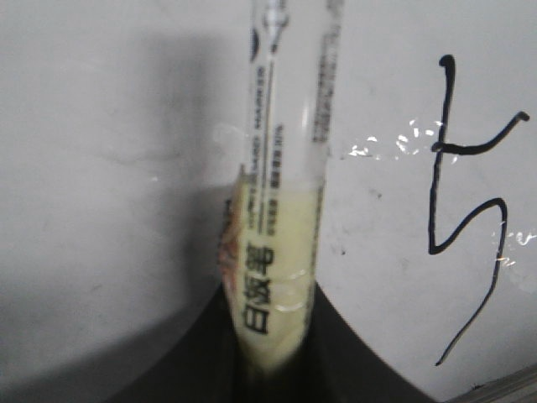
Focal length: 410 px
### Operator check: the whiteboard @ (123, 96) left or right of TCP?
Left

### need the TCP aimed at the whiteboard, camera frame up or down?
Up

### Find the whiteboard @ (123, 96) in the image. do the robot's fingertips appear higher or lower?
Lower

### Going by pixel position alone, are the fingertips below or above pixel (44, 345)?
Above

